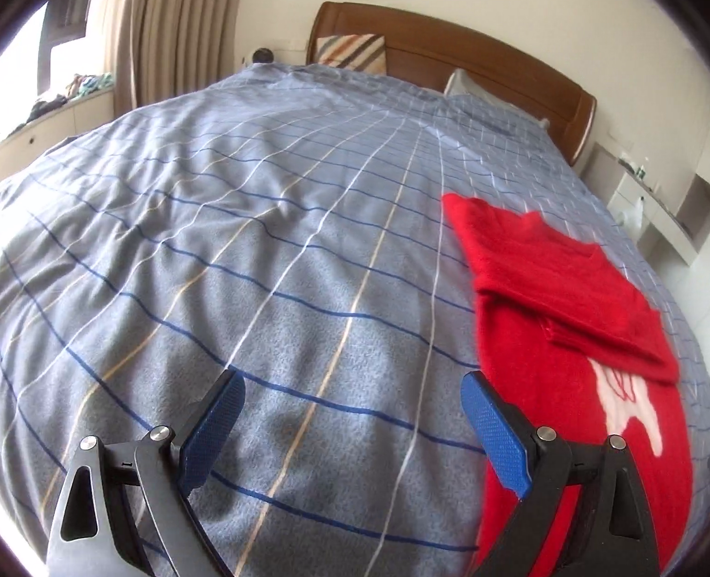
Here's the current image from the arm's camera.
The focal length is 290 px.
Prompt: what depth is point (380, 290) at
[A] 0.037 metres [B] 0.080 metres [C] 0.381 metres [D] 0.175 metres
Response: [D]

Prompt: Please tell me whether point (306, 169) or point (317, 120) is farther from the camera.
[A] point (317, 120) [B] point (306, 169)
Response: [A]

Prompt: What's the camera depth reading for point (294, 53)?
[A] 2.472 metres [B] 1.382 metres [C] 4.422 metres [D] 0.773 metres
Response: [B]

